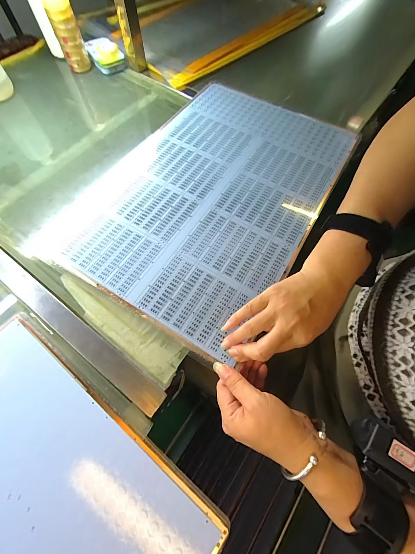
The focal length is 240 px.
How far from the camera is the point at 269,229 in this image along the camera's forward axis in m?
0.38

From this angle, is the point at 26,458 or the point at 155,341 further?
the point at 26,458

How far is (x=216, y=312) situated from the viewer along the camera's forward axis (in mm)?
319

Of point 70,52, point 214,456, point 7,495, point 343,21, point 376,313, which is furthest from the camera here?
point 343,21

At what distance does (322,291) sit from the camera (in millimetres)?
263

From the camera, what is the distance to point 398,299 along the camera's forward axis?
0.28 metres

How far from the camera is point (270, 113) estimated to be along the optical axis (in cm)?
50.6

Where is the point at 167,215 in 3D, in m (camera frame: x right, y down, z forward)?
(-0.066, -0.100, 0.383)

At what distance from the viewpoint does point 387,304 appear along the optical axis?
290mm

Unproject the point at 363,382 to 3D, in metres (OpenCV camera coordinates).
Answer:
(0.208, 0.140, 0.314)

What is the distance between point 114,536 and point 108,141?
1868 mm

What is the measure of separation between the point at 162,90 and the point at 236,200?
13.22 inches

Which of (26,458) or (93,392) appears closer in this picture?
(93,392)

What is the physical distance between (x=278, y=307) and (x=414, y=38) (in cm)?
157.8

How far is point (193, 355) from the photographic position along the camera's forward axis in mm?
301

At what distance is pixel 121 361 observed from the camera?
0.979 feet

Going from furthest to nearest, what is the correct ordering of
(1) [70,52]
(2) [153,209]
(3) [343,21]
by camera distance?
(3) [343,21] > (1) [70,52] > (2) [153,209]

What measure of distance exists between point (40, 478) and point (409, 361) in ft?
5.94

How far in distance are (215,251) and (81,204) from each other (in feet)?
0.77

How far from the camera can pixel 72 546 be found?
1.18 m

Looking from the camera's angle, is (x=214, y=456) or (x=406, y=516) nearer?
(x=406, y=516)

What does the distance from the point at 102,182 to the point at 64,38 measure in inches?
12.44

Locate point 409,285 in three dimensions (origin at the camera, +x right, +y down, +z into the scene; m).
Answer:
(0.238, 0.010, 0.277)
